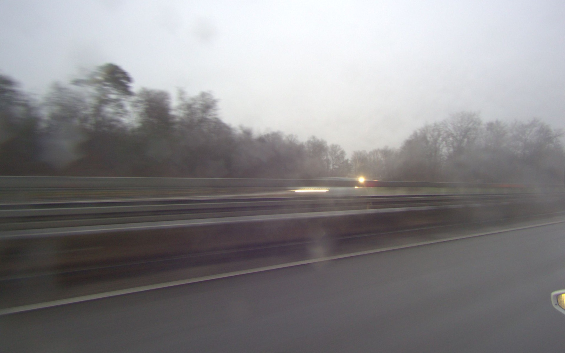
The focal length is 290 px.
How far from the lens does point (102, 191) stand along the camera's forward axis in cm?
537

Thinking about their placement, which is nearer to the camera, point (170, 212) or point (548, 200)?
point (170, 212)

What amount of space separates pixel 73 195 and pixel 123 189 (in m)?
0.78

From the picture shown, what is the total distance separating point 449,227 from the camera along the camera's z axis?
30.5 feet

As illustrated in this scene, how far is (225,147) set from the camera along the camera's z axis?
150 feet

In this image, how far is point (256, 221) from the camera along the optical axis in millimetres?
7976

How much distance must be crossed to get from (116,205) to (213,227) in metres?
2.11

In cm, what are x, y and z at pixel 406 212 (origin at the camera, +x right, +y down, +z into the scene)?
(444, 119, 1054)

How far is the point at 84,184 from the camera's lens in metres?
5.16

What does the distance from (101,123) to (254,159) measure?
76.3ft

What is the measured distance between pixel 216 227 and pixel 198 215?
0.96 m

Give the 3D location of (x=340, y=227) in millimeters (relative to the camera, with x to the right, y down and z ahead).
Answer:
(1472, 1223, 7596)

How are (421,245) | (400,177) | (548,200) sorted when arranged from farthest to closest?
(548,200) → (400,177) → (421,245)

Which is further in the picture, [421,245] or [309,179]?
[309,179]

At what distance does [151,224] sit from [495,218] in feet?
39.2

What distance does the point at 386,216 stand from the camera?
9082 mm

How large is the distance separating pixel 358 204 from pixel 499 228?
4.75 metres

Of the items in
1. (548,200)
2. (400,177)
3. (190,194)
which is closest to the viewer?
(190,194)

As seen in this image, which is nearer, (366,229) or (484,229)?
(366,229)

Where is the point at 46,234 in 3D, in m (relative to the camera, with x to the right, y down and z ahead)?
(-4.27, 0.95, 5.20)

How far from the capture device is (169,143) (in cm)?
3494

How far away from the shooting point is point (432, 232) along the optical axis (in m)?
8.20

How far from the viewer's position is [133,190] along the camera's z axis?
559 centimetres
